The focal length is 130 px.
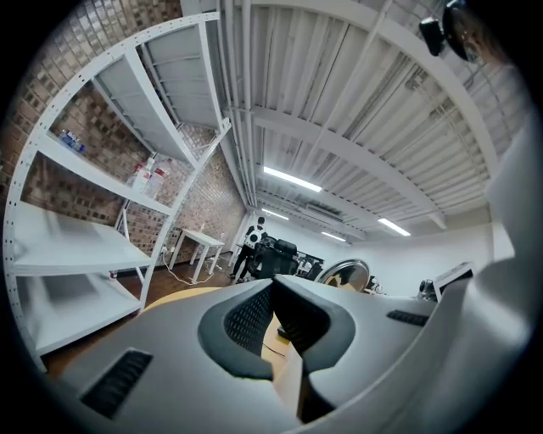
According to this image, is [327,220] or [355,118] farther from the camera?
[327,220]

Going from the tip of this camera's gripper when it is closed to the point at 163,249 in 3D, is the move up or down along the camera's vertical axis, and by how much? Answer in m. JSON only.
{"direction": "down", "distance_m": 0.453}

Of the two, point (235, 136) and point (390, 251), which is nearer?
point (235, 136)

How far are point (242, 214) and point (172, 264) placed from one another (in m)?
3.921

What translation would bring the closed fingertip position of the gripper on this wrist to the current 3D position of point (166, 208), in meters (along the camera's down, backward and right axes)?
(-0.102, -0.609, -0.744)

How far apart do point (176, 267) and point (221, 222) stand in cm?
184.7

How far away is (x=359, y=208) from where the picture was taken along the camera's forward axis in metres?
3.272

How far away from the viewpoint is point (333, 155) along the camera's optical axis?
2119mm

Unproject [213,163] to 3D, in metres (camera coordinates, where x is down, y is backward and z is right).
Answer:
(-0.954, -2.083, -1.112)

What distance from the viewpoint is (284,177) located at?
236.4cm

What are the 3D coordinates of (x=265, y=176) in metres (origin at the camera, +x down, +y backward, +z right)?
(-1.095, -3.465, -0.258)

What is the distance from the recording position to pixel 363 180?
233.0 cm

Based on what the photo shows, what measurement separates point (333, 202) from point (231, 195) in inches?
112.79

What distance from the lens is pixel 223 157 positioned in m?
2.339

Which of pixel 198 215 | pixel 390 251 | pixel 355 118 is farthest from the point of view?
pixel 390 251

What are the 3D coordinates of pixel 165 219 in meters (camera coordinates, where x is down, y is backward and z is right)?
(0.041, -1.425, -1.490)

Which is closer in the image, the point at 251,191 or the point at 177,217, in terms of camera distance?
the point at 177,217

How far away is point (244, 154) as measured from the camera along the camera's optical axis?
2.342 meters

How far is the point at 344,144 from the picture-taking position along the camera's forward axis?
5.476 feet

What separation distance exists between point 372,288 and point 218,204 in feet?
15.713

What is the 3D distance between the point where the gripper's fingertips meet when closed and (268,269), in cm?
167.3

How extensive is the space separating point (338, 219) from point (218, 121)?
4198mm

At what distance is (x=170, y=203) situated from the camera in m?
1.454

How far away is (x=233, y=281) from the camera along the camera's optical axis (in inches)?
105.60

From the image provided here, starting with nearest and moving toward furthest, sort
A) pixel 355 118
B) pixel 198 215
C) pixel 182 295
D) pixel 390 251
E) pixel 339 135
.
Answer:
pixel 182 295
pixel 355 118
pixel 339 135
pixel 198 215
pixel 390 251

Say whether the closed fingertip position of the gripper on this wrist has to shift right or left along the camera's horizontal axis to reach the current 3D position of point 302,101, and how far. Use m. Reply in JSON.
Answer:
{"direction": "right", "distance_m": 0.360}

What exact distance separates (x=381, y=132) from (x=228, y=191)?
3416mm
